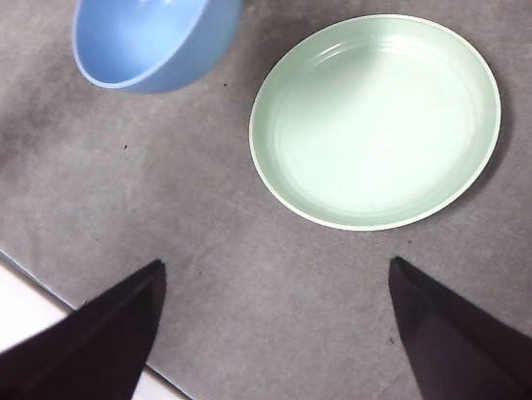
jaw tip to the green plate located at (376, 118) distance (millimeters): 273
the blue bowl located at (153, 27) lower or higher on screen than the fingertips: higher
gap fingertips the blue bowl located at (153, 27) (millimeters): 285
